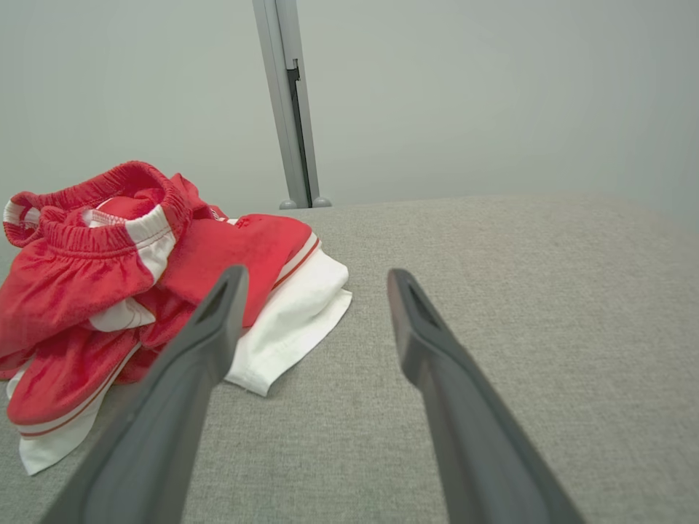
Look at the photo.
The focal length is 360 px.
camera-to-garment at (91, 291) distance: 0.170 m.
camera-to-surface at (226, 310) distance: 0.086 m.
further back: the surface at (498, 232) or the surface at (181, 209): The surface at (498, 232).
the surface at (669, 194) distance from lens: 0.693 m.
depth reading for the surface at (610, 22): 0.546 m.
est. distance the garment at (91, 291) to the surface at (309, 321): 0.134 m.
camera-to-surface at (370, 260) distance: 0.321 m.
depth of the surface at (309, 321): 0.251 m.
